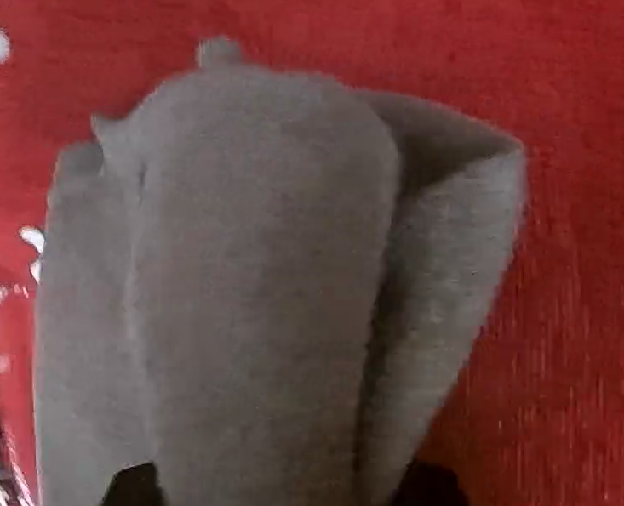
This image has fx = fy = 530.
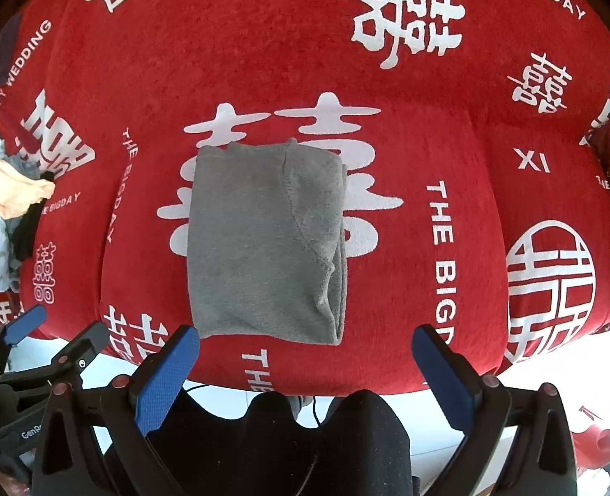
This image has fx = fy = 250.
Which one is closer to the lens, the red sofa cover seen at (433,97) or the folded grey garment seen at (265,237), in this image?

the folded grey garment

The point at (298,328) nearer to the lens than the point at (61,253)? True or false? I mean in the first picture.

true

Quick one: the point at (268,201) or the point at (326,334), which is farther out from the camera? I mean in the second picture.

the point at (268,201)

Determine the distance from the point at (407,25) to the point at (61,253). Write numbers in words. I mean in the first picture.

one hundred thirty-eight millimetres

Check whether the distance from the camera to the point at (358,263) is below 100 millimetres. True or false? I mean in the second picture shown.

false

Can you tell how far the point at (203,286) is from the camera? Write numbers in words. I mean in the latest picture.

two hundred ninety-three millimetres

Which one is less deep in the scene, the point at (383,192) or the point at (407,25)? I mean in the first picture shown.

the point at (383,192)

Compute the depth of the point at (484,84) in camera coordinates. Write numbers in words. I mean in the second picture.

three hundred eleven millimetres

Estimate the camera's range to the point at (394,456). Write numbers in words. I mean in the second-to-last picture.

ninety-one millimetres

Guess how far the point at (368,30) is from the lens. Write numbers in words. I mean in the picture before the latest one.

one hundred nineteen millimetres

